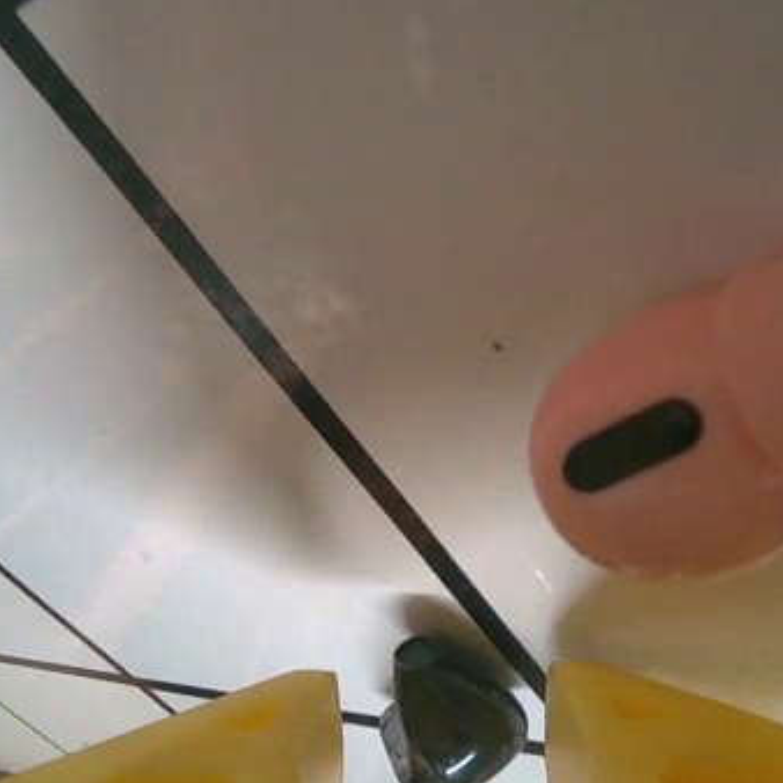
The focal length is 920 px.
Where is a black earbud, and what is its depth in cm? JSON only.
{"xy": [455, 726], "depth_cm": 9.6}
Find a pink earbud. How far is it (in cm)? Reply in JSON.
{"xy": [737, 429], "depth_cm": 4.5}
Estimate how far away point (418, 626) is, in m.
0.104
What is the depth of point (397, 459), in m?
0.081
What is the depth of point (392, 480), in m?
0.084
